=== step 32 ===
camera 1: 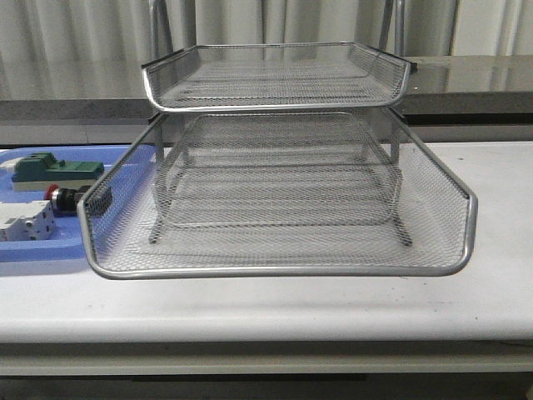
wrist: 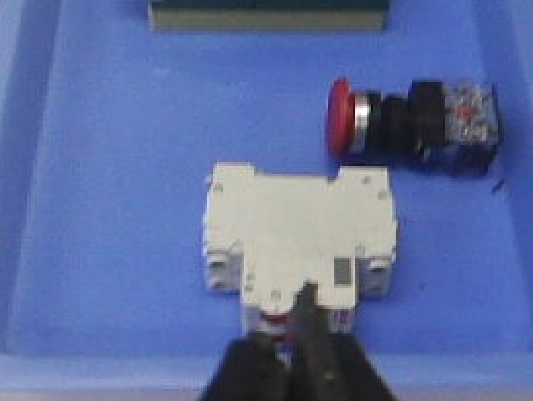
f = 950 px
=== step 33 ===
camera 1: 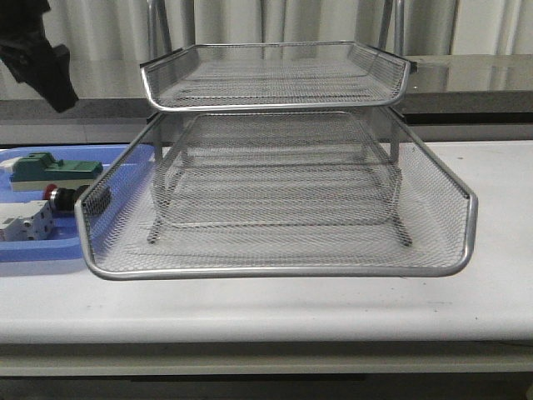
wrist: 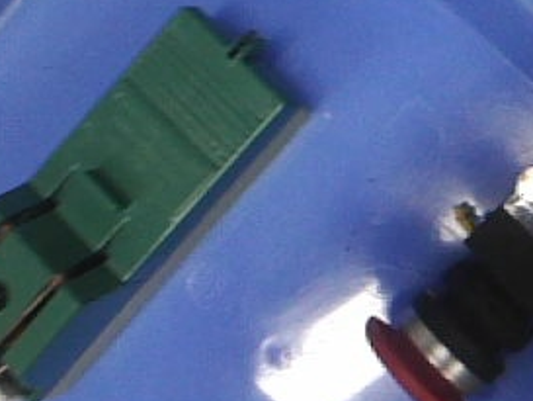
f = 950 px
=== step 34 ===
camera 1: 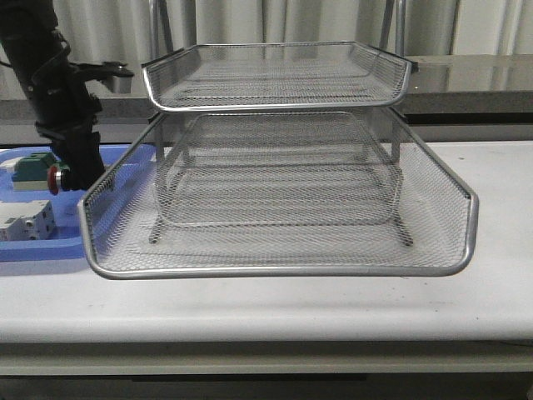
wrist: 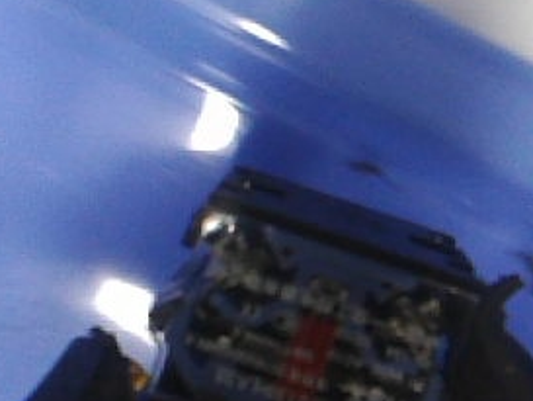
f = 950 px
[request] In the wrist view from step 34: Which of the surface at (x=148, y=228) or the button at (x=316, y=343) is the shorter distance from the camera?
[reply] button at (x=316, y=343)
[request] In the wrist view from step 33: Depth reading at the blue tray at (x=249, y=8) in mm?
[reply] 283
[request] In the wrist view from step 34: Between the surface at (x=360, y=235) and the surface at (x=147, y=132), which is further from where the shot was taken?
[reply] surface at (x=147, y=132)
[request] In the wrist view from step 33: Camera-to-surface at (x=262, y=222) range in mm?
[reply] 284
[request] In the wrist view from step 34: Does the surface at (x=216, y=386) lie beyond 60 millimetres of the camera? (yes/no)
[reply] Yes.
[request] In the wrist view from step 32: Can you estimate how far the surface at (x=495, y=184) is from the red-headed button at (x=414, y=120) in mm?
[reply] 51
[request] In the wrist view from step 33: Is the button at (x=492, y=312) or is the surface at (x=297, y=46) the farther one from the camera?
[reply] surface at (x=297, y=46)
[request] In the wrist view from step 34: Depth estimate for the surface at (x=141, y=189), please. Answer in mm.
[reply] 161
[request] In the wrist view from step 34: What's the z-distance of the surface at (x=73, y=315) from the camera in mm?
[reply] 165
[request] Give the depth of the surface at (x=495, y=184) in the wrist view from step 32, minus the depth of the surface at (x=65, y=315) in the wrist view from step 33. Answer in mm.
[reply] 182
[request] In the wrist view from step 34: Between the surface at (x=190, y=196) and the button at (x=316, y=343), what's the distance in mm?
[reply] 55
